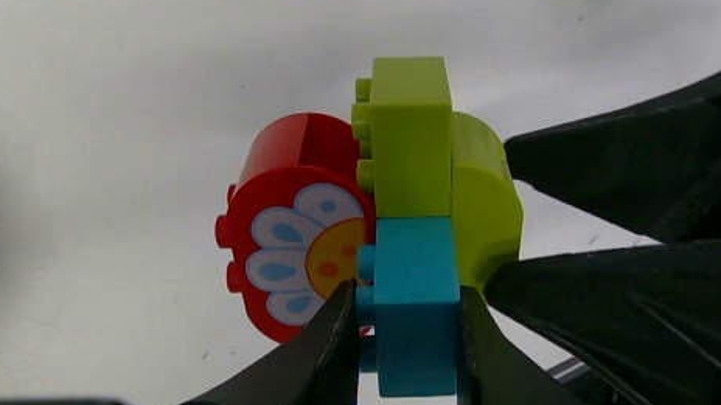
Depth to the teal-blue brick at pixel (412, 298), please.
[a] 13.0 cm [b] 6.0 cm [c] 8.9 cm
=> a
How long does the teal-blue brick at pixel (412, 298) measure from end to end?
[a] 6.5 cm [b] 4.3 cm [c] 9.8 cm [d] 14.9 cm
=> b
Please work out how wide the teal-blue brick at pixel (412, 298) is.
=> 2.1 cm
